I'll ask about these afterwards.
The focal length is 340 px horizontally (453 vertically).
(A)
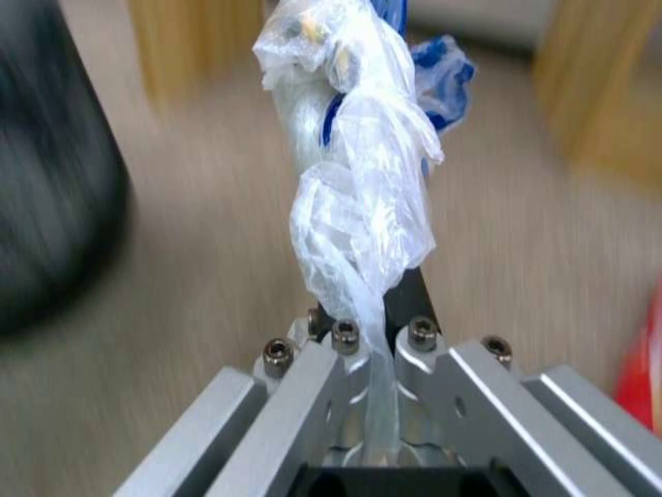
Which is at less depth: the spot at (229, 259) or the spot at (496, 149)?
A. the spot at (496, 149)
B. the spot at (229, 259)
B
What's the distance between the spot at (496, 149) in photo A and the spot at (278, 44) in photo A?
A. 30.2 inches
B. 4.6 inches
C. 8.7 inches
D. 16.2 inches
C
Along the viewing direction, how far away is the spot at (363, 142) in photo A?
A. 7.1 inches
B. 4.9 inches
B
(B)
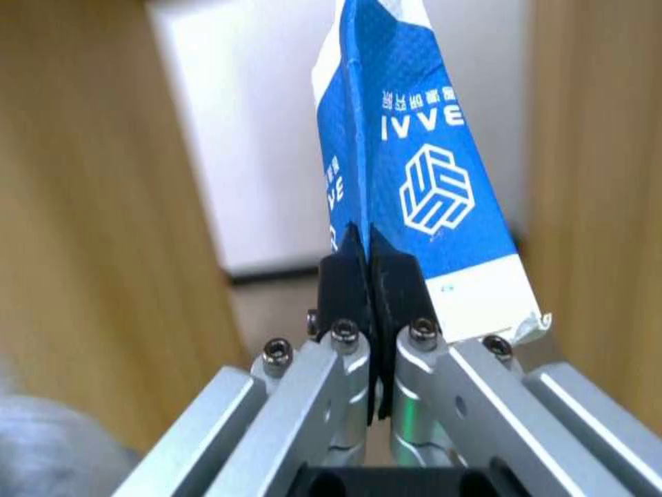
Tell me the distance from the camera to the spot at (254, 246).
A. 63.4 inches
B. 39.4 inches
B
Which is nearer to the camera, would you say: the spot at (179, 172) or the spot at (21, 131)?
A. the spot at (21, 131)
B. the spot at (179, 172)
A
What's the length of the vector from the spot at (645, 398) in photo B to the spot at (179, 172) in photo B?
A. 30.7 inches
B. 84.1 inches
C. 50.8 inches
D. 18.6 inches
A
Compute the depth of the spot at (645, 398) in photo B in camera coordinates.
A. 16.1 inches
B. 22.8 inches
A
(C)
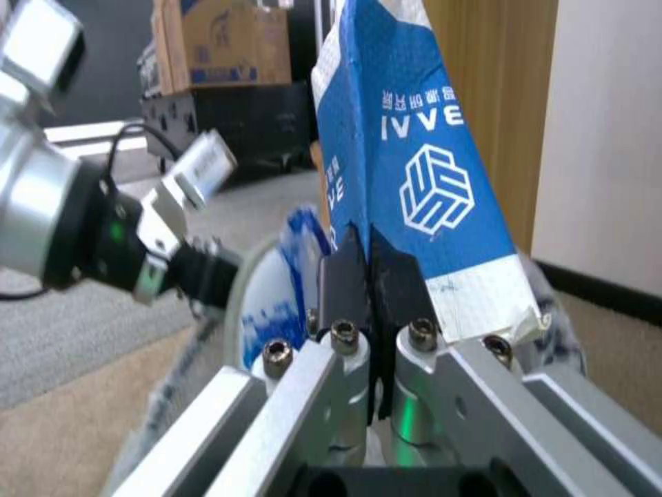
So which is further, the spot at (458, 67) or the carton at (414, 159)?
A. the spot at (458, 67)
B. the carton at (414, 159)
A
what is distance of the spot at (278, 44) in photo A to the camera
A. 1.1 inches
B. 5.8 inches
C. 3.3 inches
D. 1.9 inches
B
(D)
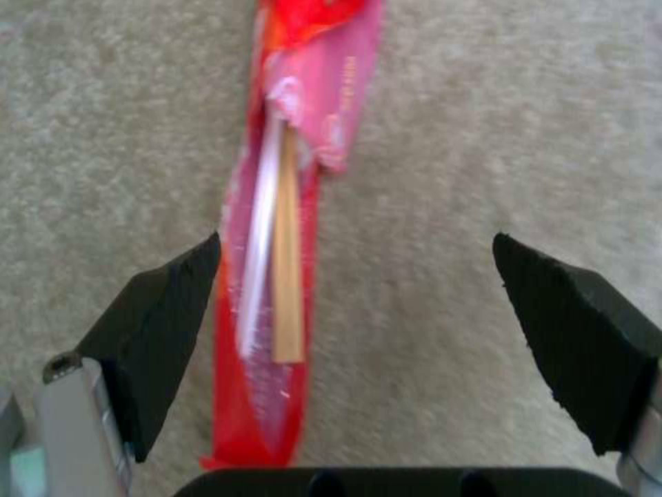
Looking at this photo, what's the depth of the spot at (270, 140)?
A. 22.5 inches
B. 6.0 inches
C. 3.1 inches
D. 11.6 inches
B
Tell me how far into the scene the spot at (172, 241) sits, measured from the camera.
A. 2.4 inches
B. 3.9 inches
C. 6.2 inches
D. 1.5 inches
C
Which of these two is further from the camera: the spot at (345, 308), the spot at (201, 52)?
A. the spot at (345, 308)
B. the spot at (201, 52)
B
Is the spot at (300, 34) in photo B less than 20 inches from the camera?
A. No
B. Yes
A
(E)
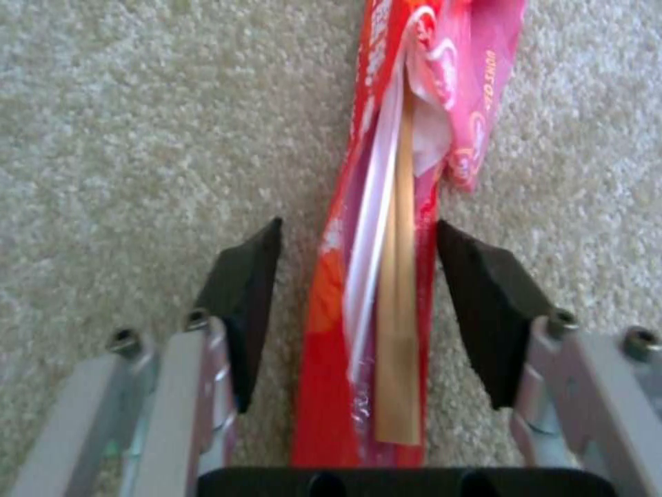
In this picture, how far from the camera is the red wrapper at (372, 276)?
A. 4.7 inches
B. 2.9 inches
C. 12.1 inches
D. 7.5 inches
A
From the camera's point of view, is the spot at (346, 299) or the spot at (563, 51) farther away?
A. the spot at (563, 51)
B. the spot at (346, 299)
A
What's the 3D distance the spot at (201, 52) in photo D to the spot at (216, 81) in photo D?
0.7 inches
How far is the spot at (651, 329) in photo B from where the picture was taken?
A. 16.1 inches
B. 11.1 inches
A
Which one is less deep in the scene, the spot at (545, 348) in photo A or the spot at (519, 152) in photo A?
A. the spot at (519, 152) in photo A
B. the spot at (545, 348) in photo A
B
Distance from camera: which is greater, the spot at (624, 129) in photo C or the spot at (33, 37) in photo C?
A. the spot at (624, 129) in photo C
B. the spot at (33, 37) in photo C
A
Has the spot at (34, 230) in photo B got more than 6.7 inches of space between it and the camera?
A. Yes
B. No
A
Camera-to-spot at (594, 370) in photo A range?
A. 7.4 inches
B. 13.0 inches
A
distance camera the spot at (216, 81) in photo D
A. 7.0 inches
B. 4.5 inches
A
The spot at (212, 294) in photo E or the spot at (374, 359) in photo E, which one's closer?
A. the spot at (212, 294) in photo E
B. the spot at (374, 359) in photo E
A
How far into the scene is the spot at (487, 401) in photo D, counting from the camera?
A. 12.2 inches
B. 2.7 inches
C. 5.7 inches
C
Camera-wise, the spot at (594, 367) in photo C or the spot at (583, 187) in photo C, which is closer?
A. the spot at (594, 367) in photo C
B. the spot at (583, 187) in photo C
A
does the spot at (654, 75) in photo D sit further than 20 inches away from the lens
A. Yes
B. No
B
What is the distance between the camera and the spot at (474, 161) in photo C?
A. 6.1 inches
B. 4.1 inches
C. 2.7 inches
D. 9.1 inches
A
